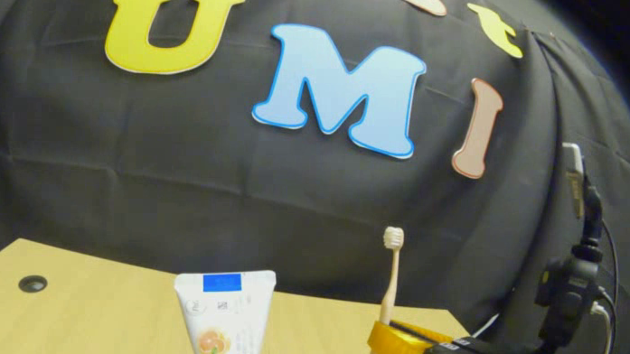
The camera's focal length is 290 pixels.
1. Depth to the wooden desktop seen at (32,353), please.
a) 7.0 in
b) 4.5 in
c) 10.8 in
a)
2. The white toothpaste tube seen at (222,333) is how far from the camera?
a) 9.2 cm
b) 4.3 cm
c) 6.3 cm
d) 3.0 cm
a)
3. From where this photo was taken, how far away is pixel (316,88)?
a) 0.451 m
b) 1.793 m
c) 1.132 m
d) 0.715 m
d)
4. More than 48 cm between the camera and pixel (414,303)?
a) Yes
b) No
a)
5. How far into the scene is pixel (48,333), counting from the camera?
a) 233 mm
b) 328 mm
a)
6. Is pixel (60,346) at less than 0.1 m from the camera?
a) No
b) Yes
a)
